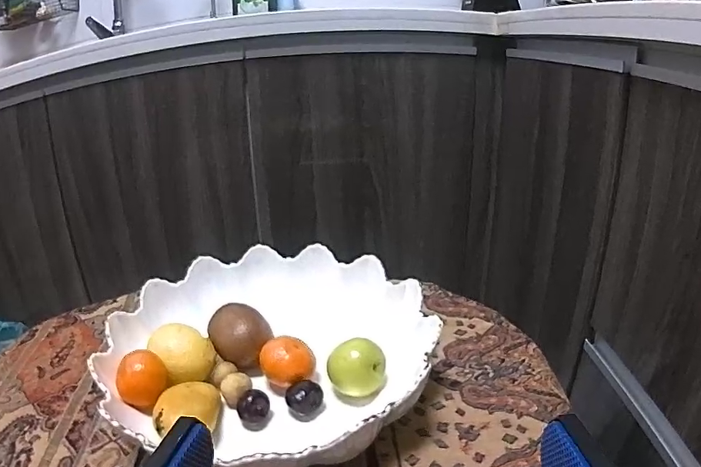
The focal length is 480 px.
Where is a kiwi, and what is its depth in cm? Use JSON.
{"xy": [238, 331], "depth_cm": 39.5}
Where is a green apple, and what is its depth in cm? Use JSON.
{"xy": [358, 362], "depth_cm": 36.7}
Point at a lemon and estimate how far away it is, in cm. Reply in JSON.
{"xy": [178, 345], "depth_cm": 36.9}
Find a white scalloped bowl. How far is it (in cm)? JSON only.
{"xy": [319, 299], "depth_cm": 48.0}
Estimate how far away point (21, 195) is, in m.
0.763
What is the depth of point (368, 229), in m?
0.895
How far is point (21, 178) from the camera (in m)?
0.746
